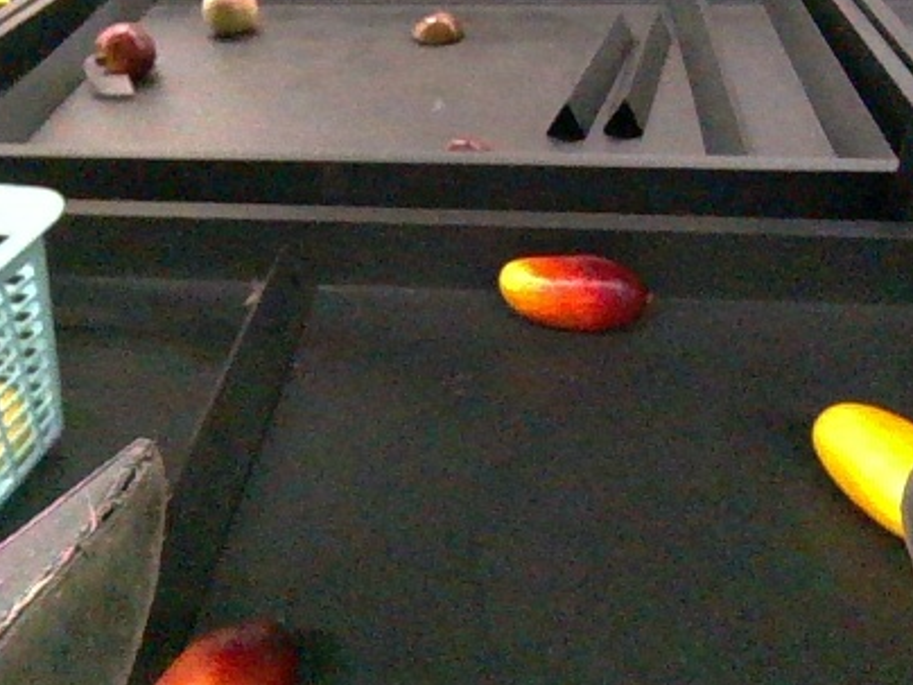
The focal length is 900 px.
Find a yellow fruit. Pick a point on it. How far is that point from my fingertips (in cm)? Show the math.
Where the fingertips would meet: at (530, 479), depth ≈ 10.0 cm
Yellow fruit: at (871, 457), depth ≈ 58.5 cm
Ahead = object depth - fingertip depth = 58.5 - 10.0 = 48.5 cm
Right of the fingertips ≈ 26.1 cm
Down from the fingertips ≈ 9.5 cm
Distance = √(ahead² + right² + down²) = √(48.5² + 26.1² + 9.5²) = 55.9 cm
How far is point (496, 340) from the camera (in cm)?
77.0
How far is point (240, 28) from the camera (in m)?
1.48
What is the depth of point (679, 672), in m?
0.52
